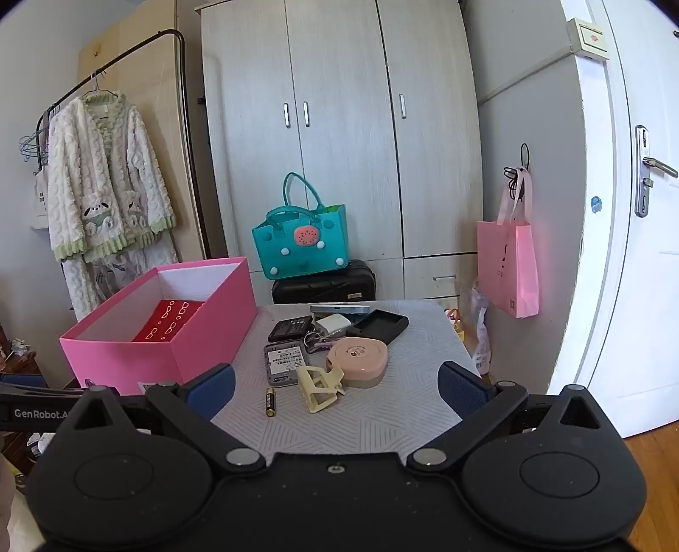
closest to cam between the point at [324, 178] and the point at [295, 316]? Pretty sure it's the point at [295, 316].
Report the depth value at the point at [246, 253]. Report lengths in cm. Roughly 125.3 centimeters.
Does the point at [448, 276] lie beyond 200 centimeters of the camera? Nope
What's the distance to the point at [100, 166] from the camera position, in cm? About 84.0 centimeters.
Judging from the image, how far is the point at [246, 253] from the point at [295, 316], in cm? Estimated: 79.9 centimeters.
